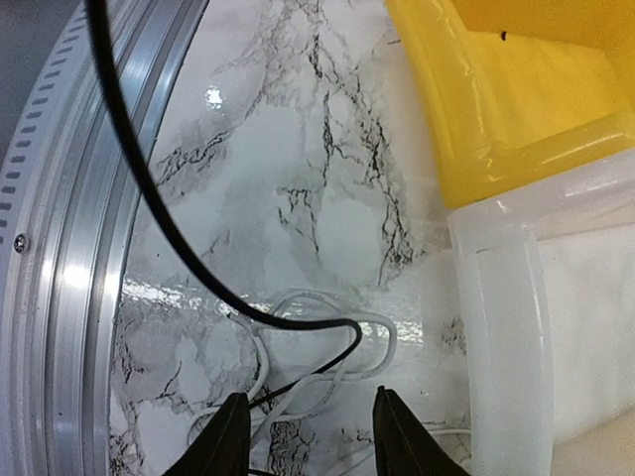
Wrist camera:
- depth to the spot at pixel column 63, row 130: 16 cm.
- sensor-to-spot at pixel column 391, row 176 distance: 14 cm.
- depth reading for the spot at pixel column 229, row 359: 13 cm.
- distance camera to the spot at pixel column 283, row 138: 15 cm.
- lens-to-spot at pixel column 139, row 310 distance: 13 cm.
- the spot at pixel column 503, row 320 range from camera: 9 cm.
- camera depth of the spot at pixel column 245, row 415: 10 cm.
